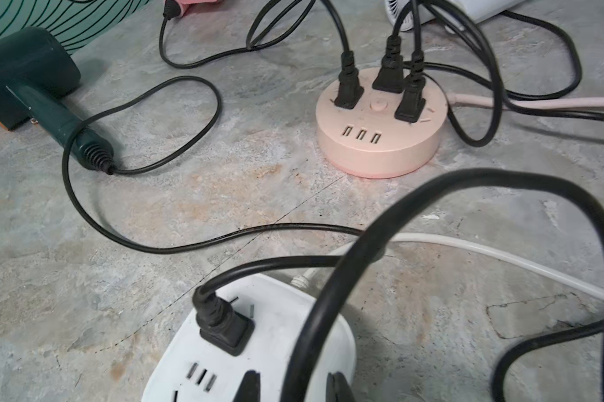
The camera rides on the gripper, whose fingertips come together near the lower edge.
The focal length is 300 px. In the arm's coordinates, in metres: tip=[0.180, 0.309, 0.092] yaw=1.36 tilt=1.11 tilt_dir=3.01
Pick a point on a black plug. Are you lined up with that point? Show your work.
Black plug: at (390, 75)
Going straight down, the gripper lands at: (291, 390)
Offset right in the picture ≈ 0.076 m
Offset up in the picture ≈ 0.227 m
Picture right, in the arm's axes = (cos(yaw), sin(yaw)) = (cos(1.36), sin(1.36)) = (0.209, 0.978)
Picture up, in the arm's axes = (-sin(yaw), cos(yaw)) = (-0.978, 0.209)
Move = offset right × picture right + offset up × picture up = 0.076 × (0.209, 0.978) + 0.227 × (-0.978, 0.209) = (-0.206, 0.122) m
Target = tip + move = (0.180, 0.309) + (-0.206, 0.122) = (-0.026, 0.431) m
Distance to move = √((-0.206)² + 0.122²) = 0.239 m
Lined up (within 0.02 m)? 0.239 ≥ 0.02, so no
